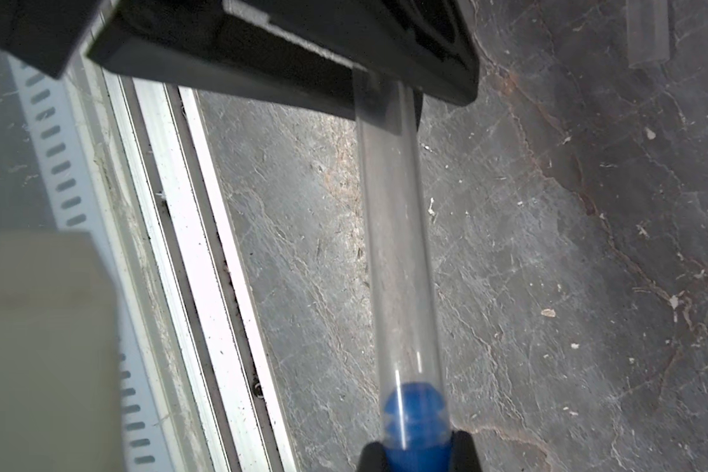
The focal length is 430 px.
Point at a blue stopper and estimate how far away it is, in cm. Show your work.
Pixel: (413, 411)
Endpoints: (386, 446), (450, 445)
Size in pixels = sqrt((450 - 386)^2 + (446 - 445)^2) = 64 px
Real size ≈ 1.3 cm
Distance = focal length * real size / size in pixels = 430 * 1.3 / 64 = 8.7 cm
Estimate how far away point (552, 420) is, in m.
0.213
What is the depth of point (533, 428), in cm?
21.6
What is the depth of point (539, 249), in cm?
20.6
